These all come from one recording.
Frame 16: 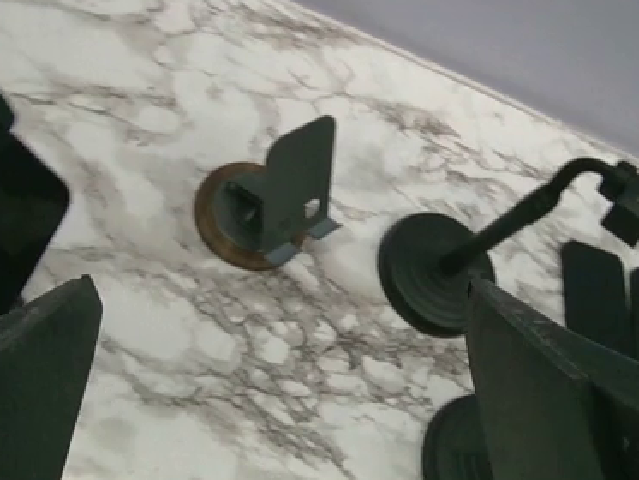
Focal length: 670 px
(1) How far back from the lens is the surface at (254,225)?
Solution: Around 52.3 cm
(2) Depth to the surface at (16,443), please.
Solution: Around 11.0 cm
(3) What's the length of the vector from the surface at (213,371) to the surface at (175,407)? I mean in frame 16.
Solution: Around 3.6 cm
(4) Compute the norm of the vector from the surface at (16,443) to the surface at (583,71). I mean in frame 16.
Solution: Around 70.1 cm
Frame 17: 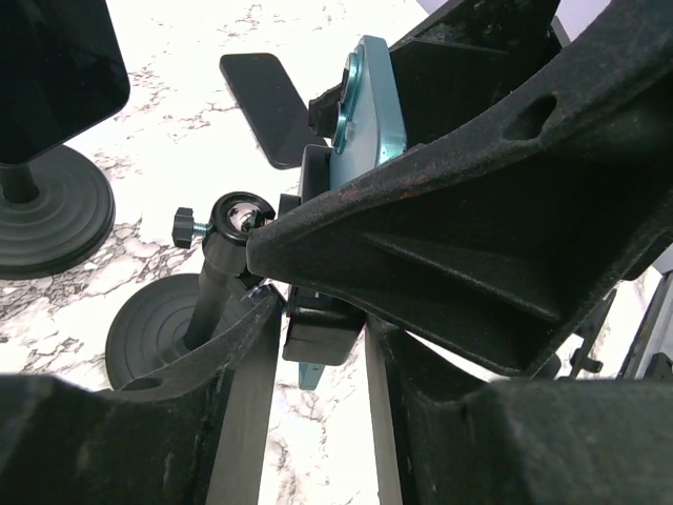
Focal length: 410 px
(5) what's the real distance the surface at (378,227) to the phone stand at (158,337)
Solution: Around 23.6 cm
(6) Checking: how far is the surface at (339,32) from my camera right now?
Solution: Around 55.7 cm
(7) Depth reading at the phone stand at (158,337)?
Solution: Around 28.1 cm
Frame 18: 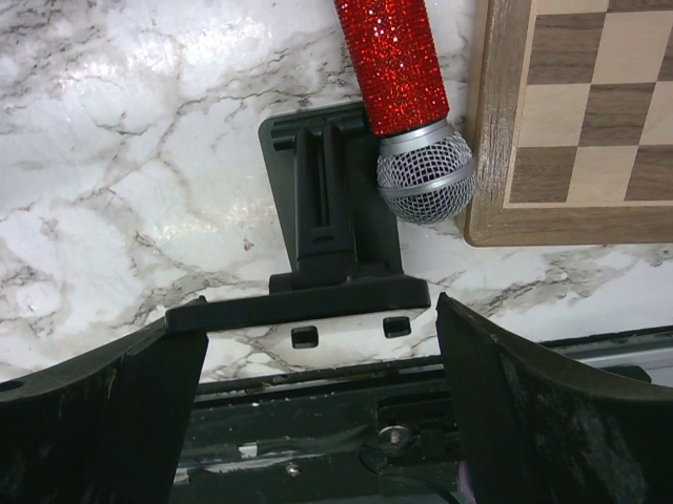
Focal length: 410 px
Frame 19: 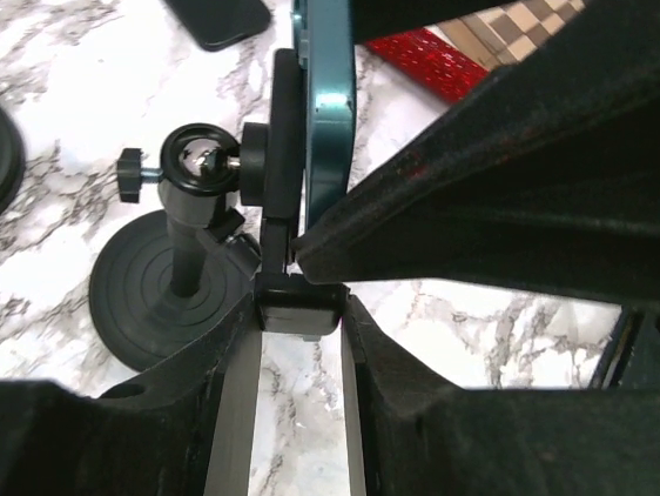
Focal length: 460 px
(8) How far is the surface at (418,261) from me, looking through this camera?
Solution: Around 9.4 cm
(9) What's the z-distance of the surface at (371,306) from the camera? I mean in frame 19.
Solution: Around 34.1 cm
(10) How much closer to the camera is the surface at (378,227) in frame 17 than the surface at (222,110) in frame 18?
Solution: 13.8 cm
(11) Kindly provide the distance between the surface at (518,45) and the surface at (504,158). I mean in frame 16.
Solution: Around 11.6 cm
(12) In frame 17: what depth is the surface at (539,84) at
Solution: Around 6.8 cm
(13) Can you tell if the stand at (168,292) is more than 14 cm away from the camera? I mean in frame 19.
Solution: Yes
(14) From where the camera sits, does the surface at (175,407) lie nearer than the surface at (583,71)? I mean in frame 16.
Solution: Yes
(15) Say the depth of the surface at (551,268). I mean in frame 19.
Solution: Around 8.9 cm
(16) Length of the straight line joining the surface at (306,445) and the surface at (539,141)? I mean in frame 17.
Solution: Around 29.3 cm
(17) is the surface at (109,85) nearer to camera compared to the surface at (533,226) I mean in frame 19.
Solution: No
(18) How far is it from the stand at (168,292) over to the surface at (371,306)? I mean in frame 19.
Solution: Around 14.4 cm
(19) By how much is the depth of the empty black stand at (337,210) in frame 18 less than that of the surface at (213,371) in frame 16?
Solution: 29.3 cm
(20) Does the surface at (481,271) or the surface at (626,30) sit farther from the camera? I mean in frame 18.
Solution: The surface at (481,271)
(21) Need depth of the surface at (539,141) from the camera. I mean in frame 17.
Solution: Around 6.4 cm
